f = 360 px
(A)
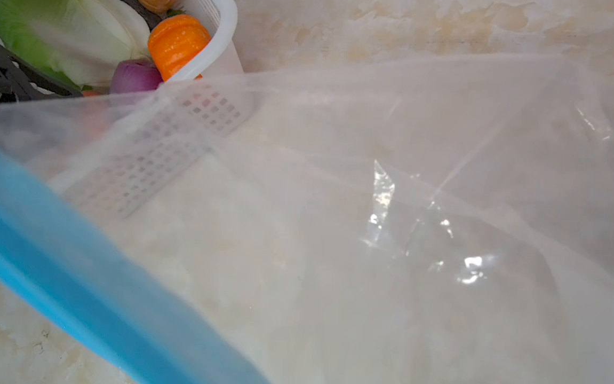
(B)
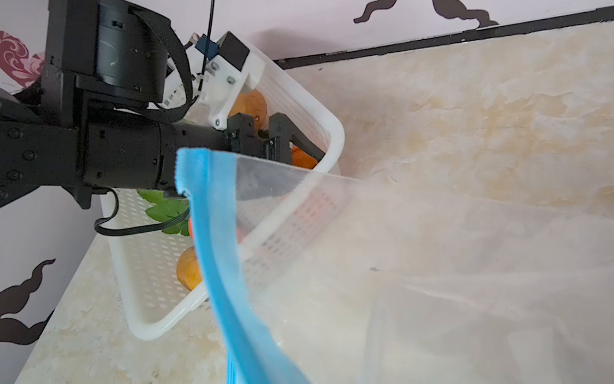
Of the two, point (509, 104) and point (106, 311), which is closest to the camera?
point (509, 104)

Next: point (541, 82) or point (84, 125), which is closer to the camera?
point (84, 125)

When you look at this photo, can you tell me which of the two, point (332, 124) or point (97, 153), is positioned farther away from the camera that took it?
point (332, 124)

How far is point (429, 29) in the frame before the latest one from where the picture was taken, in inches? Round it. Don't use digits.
thirteen inches

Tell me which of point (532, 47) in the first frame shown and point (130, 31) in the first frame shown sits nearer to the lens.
point (532, 47) in the first frame shown

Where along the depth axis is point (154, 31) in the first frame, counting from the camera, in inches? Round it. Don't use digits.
fourteen inches

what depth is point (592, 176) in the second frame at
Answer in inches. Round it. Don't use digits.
twelve inches

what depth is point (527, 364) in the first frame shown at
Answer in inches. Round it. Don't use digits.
eight inches

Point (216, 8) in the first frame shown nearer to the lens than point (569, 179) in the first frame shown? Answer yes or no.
no

